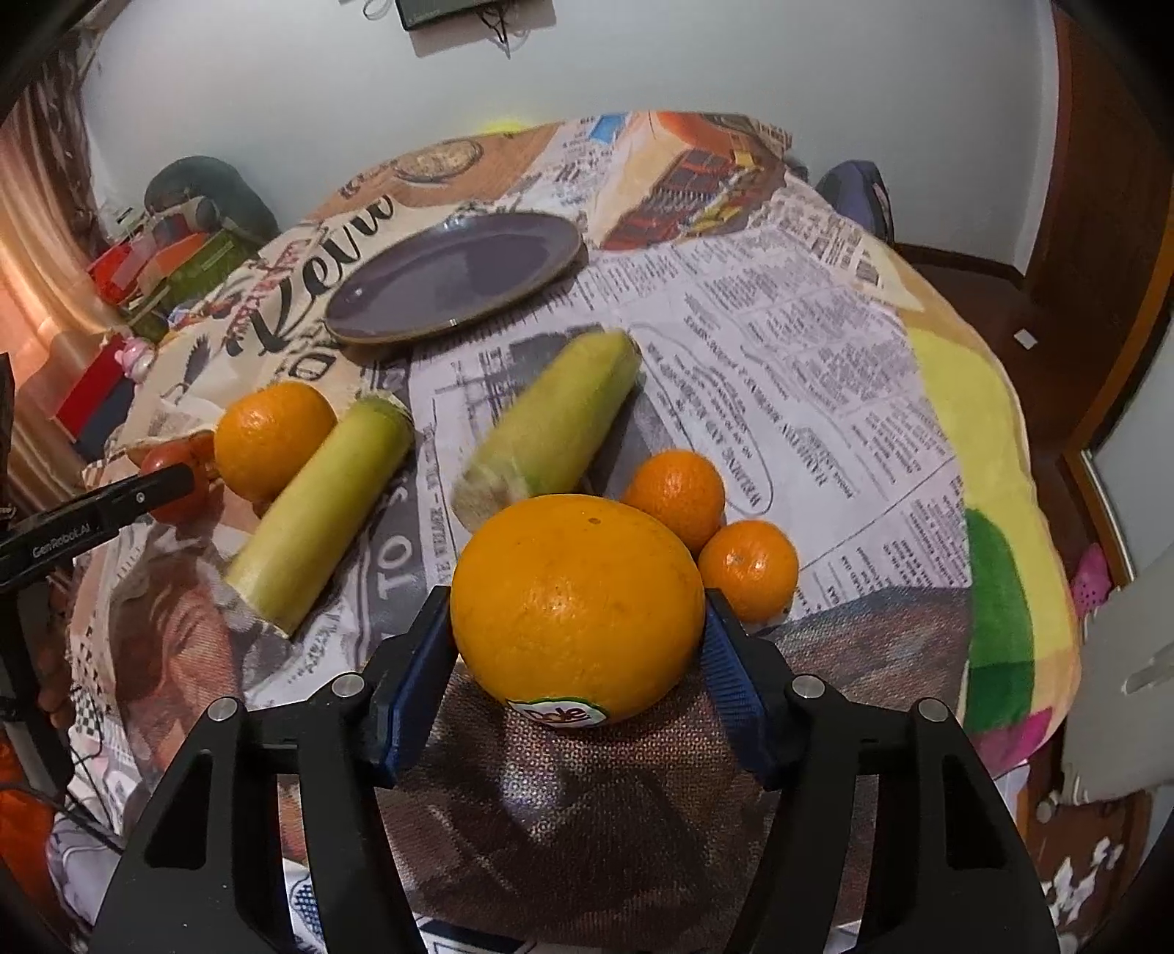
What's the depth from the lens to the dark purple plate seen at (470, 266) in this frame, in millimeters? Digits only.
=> 308
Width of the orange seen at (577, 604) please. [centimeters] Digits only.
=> 5.9
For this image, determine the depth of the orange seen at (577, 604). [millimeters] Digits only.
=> 89
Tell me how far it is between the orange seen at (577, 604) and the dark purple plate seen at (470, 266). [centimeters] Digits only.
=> 29.9
